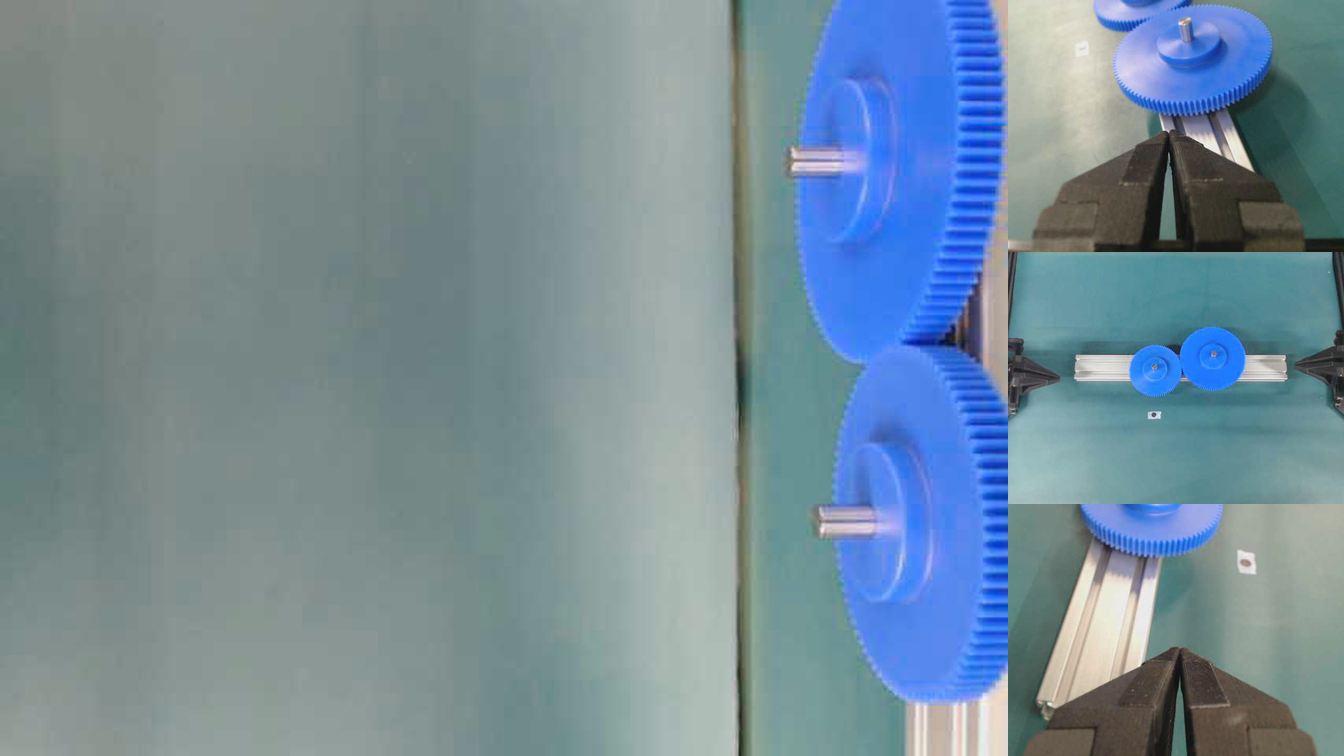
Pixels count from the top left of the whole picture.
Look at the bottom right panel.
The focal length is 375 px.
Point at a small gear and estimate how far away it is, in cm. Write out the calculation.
Location: (1152, 530)
Edge pixels: (1090, 530), (1216, 530)
Apparent size = 1216 − 1090 = 126 px
Physical size ≈ 11.3 cm
Distance from the camera = focal length × physical size / apparent size = 375 × 11.3 / 126 = 33.6 cm
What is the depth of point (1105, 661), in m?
0.277
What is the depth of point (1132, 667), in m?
0.274
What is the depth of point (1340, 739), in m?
0.290
